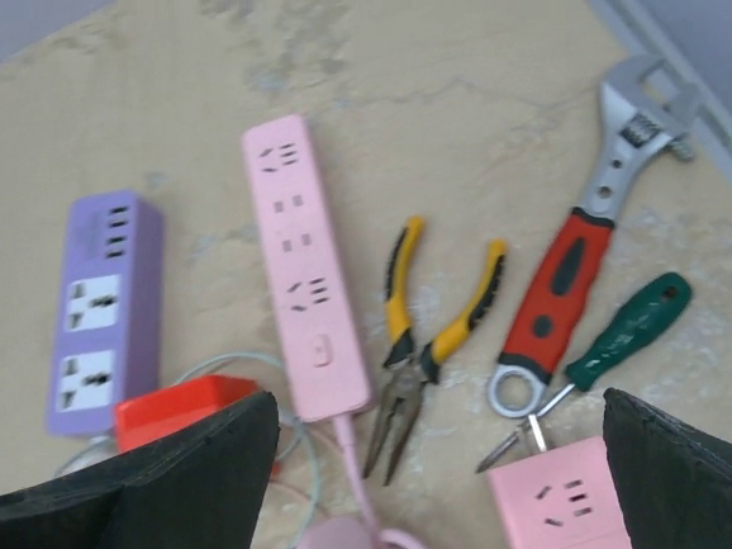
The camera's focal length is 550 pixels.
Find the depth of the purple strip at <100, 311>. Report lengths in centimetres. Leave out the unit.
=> 33.7
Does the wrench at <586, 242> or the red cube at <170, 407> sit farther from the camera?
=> wrench
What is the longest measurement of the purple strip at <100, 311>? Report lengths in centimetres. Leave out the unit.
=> 15.8
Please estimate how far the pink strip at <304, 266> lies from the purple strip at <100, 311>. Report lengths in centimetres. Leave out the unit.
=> 13.1
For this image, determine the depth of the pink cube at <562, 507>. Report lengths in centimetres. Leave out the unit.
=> 25.1
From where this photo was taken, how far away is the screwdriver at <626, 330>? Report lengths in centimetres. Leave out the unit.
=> 30.7
